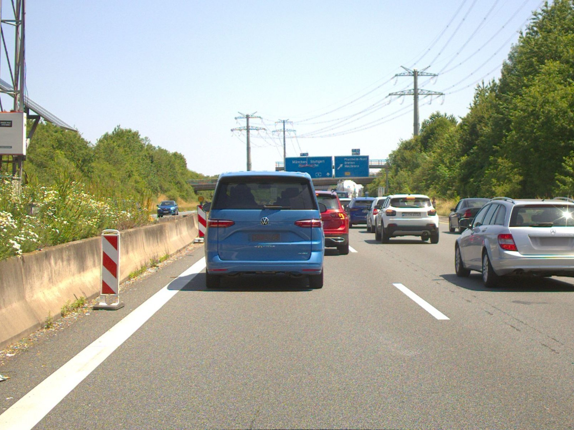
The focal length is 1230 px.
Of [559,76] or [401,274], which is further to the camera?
[559,76]

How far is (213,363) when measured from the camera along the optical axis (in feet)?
36.3

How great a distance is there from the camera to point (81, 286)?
1627 centimetres

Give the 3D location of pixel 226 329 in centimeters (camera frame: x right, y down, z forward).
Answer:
(-67, 126, 1364)

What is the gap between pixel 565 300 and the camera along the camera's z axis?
58.1 ft

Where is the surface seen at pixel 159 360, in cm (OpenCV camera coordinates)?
(-116, 132, 1122)

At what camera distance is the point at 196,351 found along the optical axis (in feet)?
39.0

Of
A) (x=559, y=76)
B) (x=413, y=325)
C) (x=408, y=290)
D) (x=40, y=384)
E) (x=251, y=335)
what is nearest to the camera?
(x=40, y=384)

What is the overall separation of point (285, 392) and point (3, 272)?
405cm

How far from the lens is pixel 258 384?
384 inches

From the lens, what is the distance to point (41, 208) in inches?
650

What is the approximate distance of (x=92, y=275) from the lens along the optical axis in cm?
1666

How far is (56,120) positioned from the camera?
712 inches

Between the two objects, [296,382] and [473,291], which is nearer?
[296,382]

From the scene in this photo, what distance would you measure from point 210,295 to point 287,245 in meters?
1.47

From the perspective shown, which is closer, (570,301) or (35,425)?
(35,425)

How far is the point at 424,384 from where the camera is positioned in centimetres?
982

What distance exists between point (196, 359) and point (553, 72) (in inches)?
2776

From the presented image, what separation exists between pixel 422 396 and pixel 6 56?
409 inches

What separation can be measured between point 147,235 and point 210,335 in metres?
11.3

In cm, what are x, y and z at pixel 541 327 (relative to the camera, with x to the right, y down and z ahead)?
(291, 128, 1405)

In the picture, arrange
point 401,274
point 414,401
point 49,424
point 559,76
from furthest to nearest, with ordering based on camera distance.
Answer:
point 559,76 > point 401,274 > point 414,401 > point 49,424

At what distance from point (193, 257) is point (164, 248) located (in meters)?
2.16
